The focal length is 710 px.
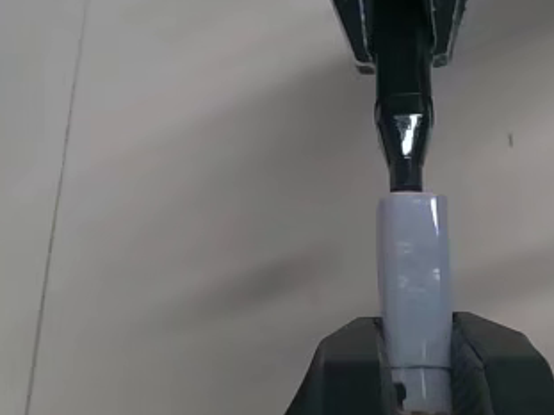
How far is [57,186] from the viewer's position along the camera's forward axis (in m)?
0.312

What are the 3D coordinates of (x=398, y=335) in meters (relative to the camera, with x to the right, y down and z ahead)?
(0.016, 0.017, 0.091)

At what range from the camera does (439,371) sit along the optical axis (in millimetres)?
88

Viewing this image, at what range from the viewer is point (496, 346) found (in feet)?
0.256

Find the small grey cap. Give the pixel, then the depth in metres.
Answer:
[412,276], 0.094 metres

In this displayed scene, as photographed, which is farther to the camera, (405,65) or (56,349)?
(56,349)

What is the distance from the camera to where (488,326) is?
0.086 m

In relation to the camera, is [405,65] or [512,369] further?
[405,65]

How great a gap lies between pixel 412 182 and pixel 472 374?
0.035 m

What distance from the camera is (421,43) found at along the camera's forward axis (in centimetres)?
11.1

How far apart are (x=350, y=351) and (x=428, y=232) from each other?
0.078 ft

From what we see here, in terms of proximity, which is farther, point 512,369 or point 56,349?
point 56,349

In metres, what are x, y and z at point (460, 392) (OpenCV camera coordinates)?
(0.022, 0.022, 0.080)

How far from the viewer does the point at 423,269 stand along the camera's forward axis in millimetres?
94

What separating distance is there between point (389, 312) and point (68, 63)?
32.5 centimetres

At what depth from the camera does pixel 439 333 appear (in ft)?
0.296

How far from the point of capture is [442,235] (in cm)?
9.6

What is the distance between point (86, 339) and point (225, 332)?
0.057m
